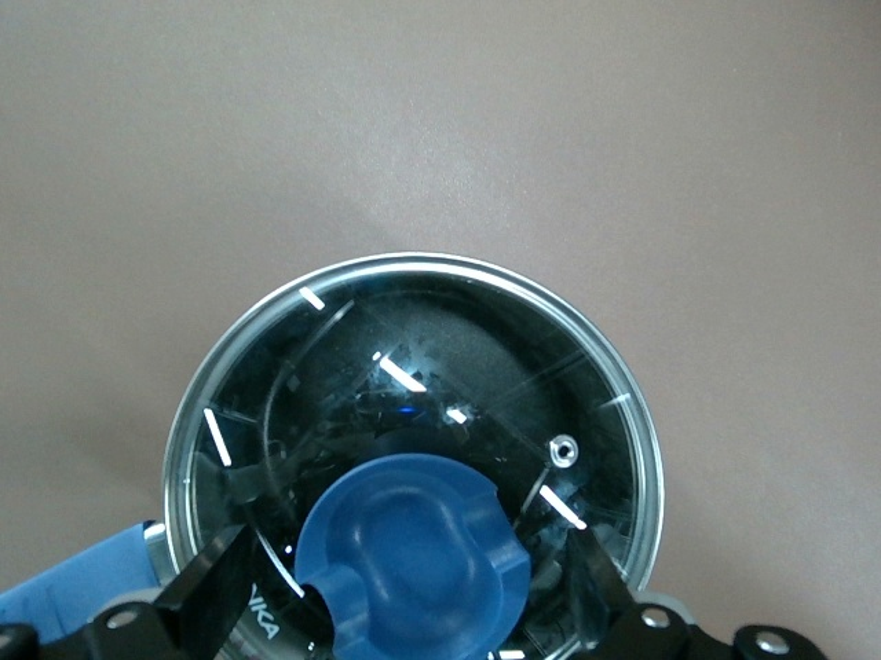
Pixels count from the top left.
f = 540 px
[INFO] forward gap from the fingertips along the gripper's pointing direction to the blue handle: 17 mm
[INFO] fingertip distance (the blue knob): 23 mm
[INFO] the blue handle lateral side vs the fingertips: left
